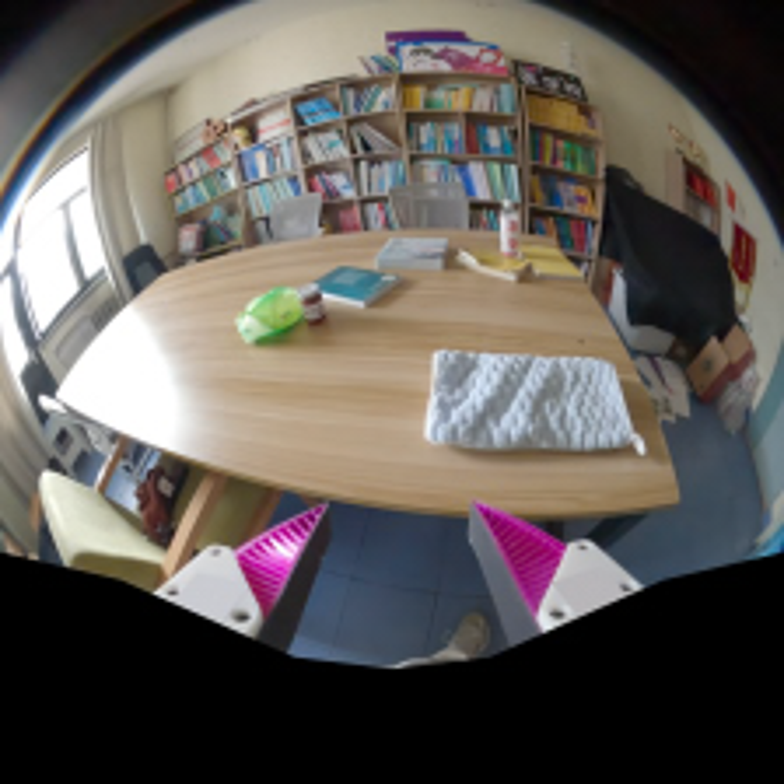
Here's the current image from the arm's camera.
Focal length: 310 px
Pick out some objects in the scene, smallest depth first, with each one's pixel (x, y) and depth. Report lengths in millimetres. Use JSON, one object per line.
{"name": "white knitted cloth", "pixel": [477, 400], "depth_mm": 450}
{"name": "brown bag", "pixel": [155, 509], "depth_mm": 606}
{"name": "small brown jar", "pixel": [309, 295], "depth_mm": 677}
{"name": "green plastic bag", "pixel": [274, 313], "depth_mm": 698}
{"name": "white bottle", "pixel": [509, 218], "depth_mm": 800}
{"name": "teal book", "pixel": [351, 285], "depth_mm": 829}
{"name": "gray book", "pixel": [397, 253], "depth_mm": 913}
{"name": "cardboard box", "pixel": [638, 337], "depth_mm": 1503}
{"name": "gray chair", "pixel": [418, 204], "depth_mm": 1506}
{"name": "gray chair", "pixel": [292, 218], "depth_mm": 2067}
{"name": "wooden bookshelf", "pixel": [229, 201], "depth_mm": 2104}

